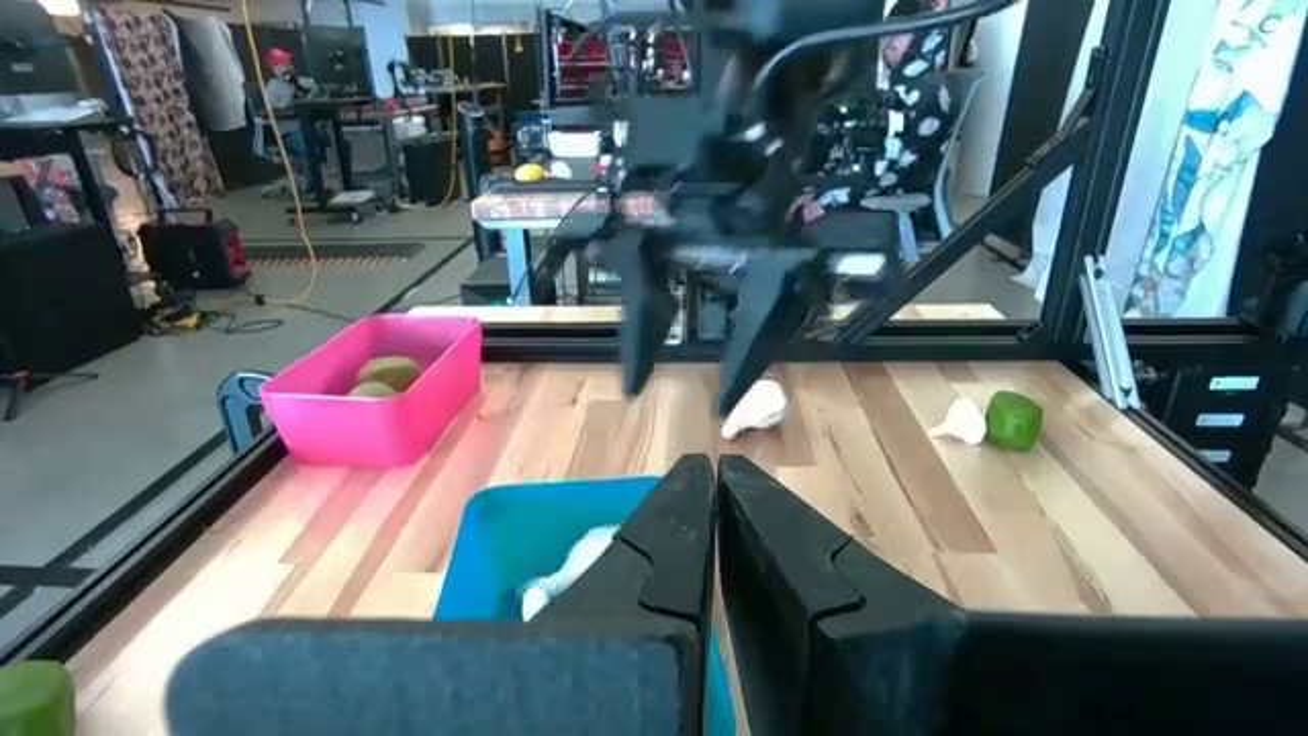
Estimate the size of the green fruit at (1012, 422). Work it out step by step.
True span ≈ 4.4 cm
Endpoints: (1009, 449), (1017, 394)
Span in pixels = √((1017 − 1009)² + (449 − 394)²) = 56 px
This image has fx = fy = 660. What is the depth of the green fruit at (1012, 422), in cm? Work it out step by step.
Depth = focal length × true span / span in pixels = 660 × 4.4 / 56 = 51.9 cm
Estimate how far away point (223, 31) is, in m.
4.319
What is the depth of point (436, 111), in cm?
497.1
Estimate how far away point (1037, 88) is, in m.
3.612
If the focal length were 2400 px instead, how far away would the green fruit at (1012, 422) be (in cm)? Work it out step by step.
Depth = focal length × true span / span in pixels = 2400 × 4.4 / 56 = 188.6 cm
